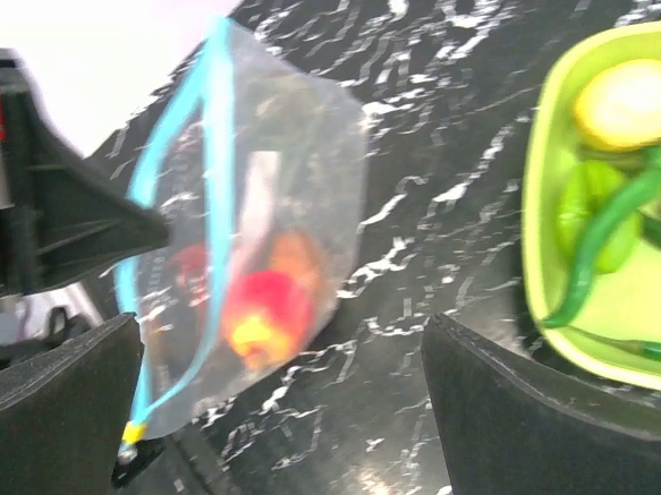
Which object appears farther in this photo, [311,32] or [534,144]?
[311,32]

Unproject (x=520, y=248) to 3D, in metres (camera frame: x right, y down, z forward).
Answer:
(0.170, 0.001, 0.458)

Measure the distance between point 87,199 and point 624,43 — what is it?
41.6cm

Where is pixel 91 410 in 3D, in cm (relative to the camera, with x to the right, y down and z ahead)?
(-5.4, 3.7, 10.6)

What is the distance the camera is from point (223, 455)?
47.5cm

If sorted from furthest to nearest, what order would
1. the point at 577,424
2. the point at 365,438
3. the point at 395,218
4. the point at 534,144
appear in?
1. the point at 395,218
2. the point at 365,438
3. the point at 534,144
4. the point at 577,424

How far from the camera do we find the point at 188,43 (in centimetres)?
64.3

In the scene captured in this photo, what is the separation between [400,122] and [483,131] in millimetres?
83

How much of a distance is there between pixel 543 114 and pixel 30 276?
14.94 inches

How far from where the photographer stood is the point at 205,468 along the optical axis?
1.562 ft

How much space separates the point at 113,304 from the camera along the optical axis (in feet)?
1.84

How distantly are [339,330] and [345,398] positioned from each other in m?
0.06

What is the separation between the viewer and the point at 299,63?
0.58 meters

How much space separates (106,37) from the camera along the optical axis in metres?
0.58

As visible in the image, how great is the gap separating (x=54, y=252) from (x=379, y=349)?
312 mm

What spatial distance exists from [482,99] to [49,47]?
48.1cm

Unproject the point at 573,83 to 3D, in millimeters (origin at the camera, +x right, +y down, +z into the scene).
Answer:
(198, -135, 424)

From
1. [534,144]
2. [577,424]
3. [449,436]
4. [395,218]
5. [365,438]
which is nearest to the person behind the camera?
[577,424]

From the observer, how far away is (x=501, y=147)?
49.0 centimetres

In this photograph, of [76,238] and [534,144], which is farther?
[534,144]

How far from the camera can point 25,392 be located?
0.08 meters

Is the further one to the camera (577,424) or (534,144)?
(534,144)

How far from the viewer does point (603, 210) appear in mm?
384
